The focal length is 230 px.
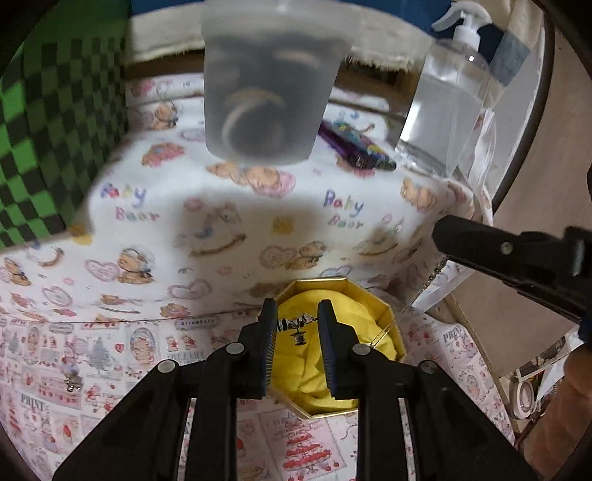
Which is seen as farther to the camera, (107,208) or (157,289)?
(157,289)

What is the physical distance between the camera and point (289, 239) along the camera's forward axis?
0.517 feet

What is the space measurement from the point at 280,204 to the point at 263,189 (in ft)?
0.05

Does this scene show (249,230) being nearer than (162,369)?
No

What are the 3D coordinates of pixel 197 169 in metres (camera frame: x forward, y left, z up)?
(0.111, 0.053, 0.042)

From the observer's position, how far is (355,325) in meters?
0.19

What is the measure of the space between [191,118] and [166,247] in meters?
0.12

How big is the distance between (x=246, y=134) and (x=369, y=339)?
0.601 feet

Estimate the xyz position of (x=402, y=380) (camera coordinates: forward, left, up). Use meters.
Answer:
(0.061, -0.036, -0.045)

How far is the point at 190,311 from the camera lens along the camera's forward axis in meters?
0.19

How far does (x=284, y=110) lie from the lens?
0.11 m

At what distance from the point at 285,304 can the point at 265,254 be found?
0.05m

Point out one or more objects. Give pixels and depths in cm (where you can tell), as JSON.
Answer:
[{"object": "small silver earring", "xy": [296, 326]}, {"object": "octagonal gold box", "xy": [394, 330], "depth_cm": 17.3}, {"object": "frosted plastic cup", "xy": [270, 81], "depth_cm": 9.3}]

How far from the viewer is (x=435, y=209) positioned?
0.579ft

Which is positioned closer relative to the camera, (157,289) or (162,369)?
(162,369)

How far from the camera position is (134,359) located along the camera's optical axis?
15.1 centimetres

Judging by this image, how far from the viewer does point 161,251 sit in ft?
0.41

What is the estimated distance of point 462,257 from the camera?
8.4 cm
